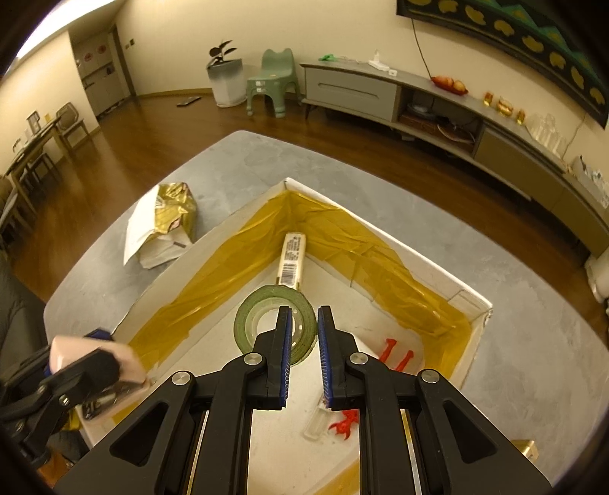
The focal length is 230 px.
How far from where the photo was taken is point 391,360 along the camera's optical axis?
0.740 feet

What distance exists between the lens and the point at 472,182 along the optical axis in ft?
3.545

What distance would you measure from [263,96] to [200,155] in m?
1.733

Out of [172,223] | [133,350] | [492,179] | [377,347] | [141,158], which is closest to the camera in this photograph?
[133,350]

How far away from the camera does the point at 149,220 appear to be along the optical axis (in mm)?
285

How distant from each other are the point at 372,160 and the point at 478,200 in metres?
0.657

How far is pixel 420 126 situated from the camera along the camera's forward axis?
1060 mm

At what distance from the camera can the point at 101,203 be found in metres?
1.196

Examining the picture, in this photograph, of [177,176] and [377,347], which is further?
[177,176]

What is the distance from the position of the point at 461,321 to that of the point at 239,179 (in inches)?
16.26

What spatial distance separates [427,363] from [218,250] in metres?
0.241

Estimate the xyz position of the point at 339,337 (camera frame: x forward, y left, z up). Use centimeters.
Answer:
(9.5, -1.6, -3.7)

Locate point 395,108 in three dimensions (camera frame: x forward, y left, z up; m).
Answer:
(1.047, -0.519, 0.792)

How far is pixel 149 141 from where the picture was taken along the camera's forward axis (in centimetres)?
163.7

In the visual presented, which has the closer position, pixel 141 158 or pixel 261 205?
pixel 261 205

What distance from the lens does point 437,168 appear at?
1148 mm

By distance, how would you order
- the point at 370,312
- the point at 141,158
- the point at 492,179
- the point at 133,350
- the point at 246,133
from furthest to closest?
the point at 141,158 → the point at 492,179 → the point at 246,133 → the point at 370,312 → the point at 133,350

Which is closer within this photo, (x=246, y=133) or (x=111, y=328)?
(x=111, y=328)

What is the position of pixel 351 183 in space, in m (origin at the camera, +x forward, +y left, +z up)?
(0.394, -0.087, 0.121)

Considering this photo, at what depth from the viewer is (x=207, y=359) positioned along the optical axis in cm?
23.8

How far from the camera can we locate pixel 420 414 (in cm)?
5.4

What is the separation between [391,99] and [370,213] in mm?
1078

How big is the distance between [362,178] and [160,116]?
2.763 m
